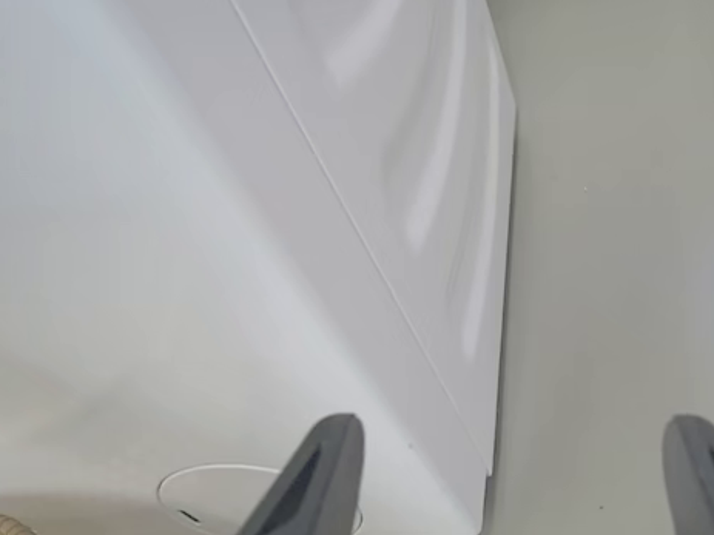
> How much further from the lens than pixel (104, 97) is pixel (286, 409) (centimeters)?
11.2 cm
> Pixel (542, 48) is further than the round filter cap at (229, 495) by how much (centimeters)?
33.4 cm
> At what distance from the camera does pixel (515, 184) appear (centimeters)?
61.8 cm
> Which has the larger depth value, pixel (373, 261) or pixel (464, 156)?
pixel (464, 156)
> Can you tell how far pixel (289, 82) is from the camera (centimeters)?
27.4 cm
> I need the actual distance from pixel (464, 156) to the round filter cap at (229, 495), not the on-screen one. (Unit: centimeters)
24.1 cm
